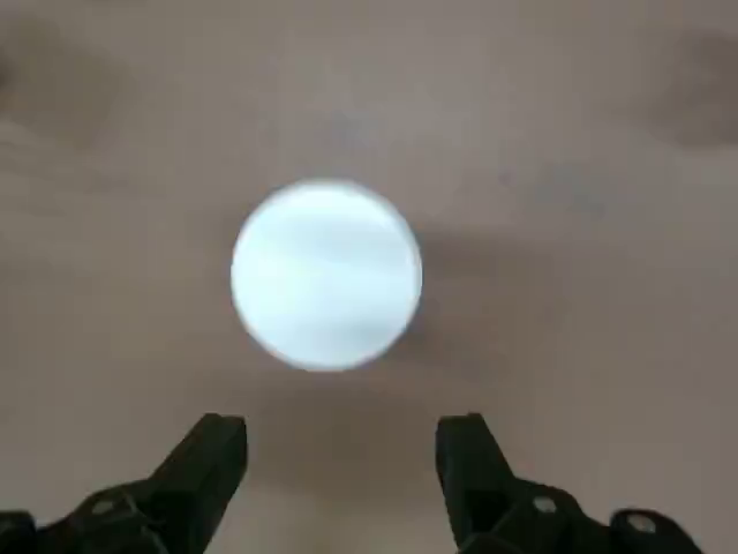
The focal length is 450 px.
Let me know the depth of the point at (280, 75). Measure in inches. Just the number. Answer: 15.4
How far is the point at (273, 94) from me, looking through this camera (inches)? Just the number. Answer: 15.5
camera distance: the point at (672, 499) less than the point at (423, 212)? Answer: No.
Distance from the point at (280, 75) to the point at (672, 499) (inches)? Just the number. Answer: 23.1
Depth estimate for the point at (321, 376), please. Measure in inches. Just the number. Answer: 18.0
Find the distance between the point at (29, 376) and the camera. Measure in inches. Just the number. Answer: 18.7
